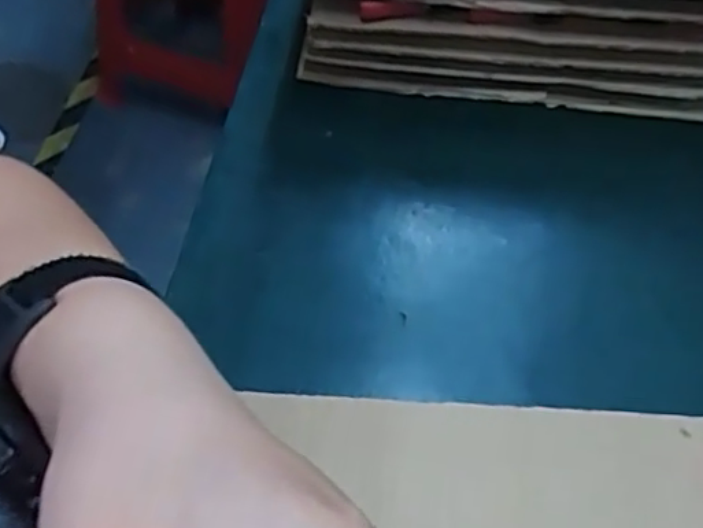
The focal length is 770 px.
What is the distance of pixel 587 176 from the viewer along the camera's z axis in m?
0.508

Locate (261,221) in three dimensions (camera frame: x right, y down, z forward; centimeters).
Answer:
(-5.2, -2.5, 46.6)

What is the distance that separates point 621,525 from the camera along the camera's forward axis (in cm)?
32.4

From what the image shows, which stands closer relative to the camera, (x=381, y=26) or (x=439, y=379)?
(x=439, y=379)

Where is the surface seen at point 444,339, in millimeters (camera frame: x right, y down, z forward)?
(52, 42, 427)

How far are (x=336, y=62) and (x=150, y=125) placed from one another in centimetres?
107.6

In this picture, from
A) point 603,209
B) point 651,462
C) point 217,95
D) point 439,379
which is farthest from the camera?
point 217,95

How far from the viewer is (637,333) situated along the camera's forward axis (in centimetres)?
42.6

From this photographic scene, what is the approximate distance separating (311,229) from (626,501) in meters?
0.233

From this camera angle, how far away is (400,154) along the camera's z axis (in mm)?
518

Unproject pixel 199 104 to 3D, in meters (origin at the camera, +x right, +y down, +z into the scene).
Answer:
(-0.280, -0.298, 1.491)

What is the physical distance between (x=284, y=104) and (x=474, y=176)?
0.462 ft

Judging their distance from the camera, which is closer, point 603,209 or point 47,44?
point 603,209

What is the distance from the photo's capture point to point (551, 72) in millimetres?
514

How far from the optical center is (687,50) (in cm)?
48.7

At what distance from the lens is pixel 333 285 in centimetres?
44.4

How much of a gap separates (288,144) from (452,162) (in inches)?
4.26

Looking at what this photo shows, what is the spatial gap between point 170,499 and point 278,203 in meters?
0.315

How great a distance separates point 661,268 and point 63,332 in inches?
13.74

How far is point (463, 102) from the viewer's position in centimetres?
53.8

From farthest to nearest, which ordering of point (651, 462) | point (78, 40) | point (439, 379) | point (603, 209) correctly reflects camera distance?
point (78, 40), point (603, 209), point (439, 379), point (651, 462)

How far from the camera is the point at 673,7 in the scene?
0.463 metres

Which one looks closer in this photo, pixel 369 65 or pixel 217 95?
pixel 369 65
